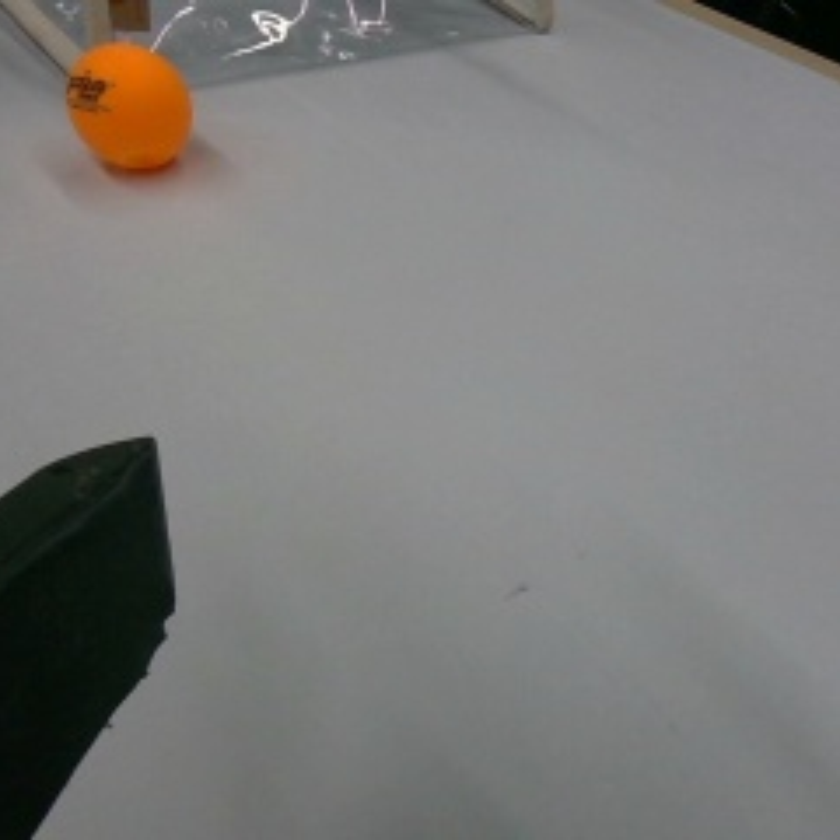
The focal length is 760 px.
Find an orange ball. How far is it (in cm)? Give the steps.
Location: (131, 103)
Edge pixels: (68, 105), (190, 105)
Size in the image = 190 - 68 = 122 px
True size ≈ 3.8 cm
Distance = focal length · true size / size in the image = 760 · 3.8 / 122 = 23.7 cm
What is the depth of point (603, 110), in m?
0.358
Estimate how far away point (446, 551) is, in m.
0.176
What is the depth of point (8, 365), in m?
0.200
